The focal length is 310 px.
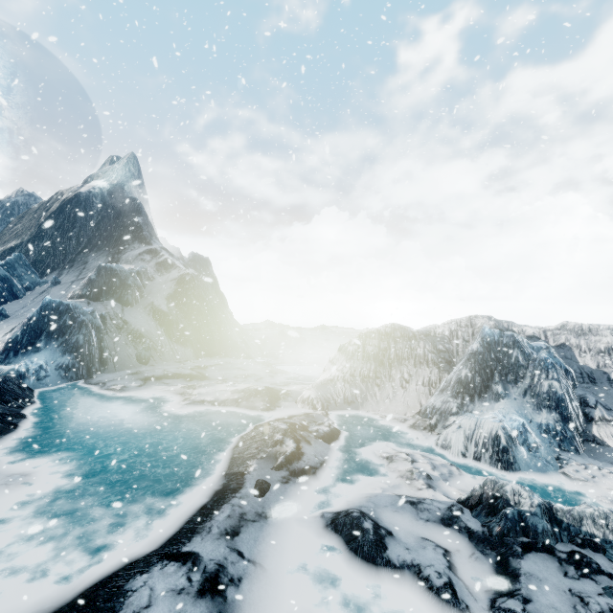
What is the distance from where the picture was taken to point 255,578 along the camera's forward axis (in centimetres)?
619

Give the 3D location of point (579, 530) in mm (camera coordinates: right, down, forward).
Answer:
(6158, 5037, 6902)

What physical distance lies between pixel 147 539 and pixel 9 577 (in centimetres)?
249

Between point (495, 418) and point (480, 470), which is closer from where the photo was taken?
point (480, 470)

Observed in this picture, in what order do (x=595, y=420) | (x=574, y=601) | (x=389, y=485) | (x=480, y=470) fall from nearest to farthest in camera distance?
(x=574, y=601) → (x=389, y=485) → (x=480, y=470) → (x=595, y=420)

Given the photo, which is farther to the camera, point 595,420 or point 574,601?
point 595,420

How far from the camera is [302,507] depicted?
8.73 meters

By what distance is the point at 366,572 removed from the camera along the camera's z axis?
650cm

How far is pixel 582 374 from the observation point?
54.3 ft

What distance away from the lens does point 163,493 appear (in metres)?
9.35

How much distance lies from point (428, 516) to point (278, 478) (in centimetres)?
444

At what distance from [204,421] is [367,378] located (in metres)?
10.3

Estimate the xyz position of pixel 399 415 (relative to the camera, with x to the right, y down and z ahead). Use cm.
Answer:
(528, 615, 1733)

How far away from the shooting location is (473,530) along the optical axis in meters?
7.63

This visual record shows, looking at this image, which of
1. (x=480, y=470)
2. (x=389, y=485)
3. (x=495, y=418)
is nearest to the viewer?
(x=389, y=485)

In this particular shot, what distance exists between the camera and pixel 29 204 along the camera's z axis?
69.3 meters

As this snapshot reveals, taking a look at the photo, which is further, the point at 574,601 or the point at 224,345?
the point at 224,345

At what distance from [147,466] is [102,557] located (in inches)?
173

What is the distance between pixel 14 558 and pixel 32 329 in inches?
895

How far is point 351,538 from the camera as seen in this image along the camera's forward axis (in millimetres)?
7184

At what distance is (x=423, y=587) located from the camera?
610 cm

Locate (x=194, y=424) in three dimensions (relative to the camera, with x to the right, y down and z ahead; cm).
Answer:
(-553, 586, 1520)

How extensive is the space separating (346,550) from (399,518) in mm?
2021
